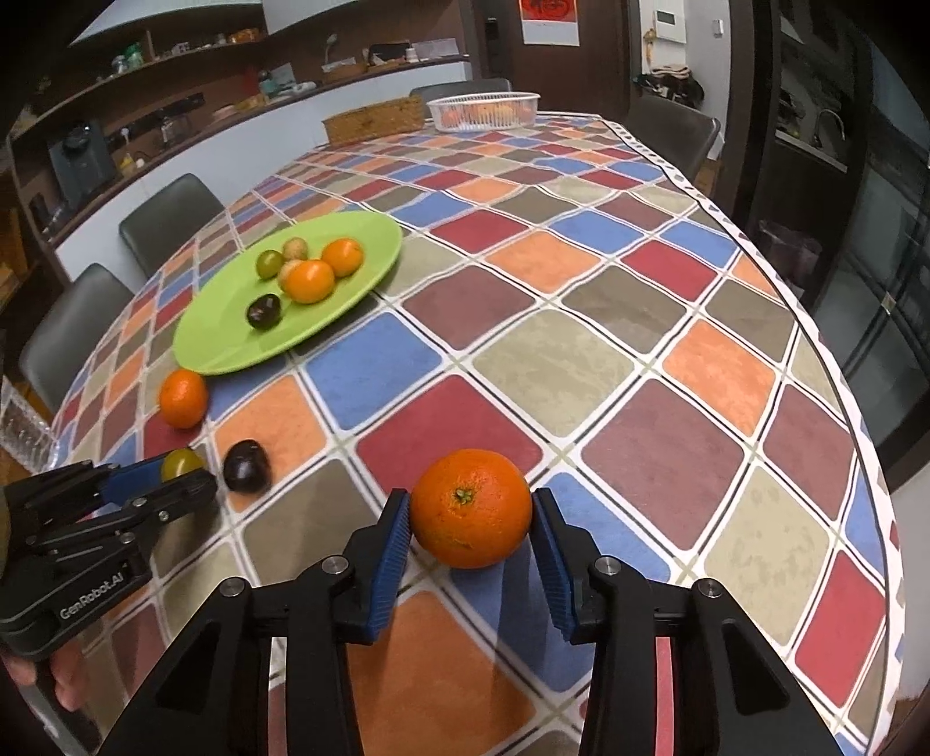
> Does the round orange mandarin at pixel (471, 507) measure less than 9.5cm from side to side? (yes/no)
Yes.
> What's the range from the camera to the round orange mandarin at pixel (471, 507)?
Around 10.2cm.
